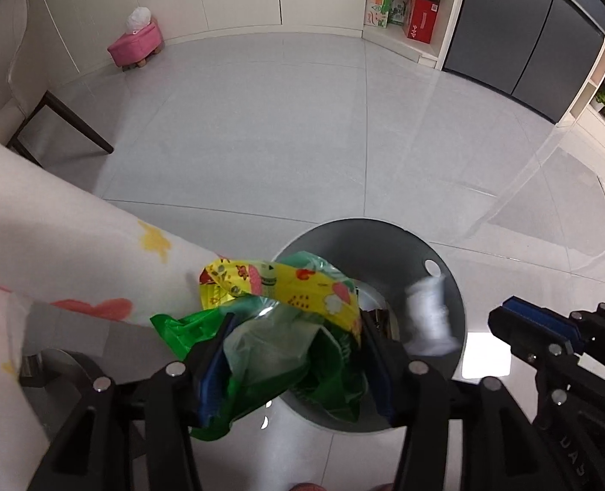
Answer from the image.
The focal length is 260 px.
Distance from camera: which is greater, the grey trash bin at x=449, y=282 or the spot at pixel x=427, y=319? the spot at pixel x=427, y=319
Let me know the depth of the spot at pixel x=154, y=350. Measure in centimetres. 48.4 cm
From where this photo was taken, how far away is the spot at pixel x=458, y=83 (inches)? 35.6 in
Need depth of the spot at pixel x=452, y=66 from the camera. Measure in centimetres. 90.6 cm
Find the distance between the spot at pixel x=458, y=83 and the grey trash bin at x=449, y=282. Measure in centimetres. 119.6 cm
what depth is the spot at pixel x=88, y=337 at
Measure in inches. 19.1 in
